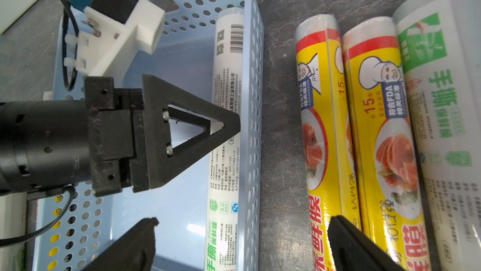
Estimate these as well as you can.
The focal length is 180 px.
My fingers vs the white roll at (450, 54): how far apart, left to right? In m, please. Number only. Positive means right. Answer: 0.145
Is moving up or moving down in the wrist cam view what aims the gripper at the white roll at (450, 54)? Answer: up
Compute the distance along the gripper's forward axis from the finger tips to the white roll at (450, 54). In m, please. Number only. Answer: 0.072
